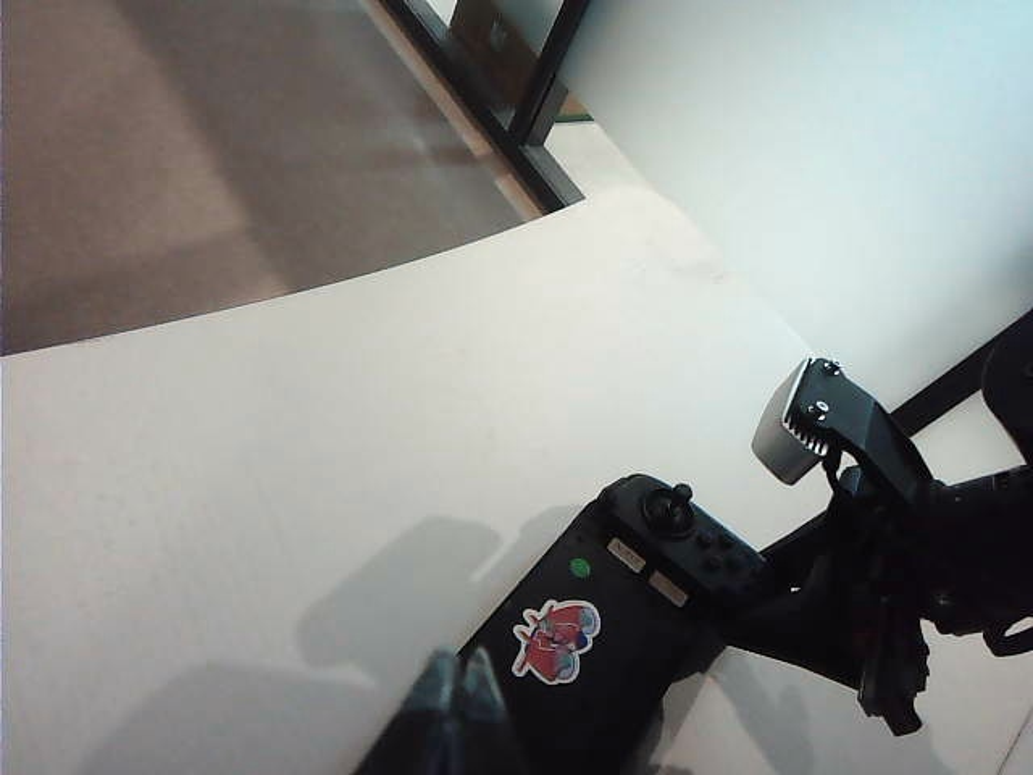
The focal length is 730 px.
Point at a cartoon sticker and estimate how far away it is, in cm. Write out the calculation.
Position in the image: (557, 633)
Opposite edges: (554, 684), (557, 603)
Size in the image = √((557 - 554)² + (684 - 603)²) = 81 px
Actual size ≈ 3.5 cm
Depth = focal length × actual size / size in the image = 730 × 3.5 / 81 = 31.5 cm
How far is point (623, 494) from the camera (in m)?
0.394
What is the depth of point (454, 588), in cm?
35.8
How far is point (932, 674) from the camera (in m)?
0.448
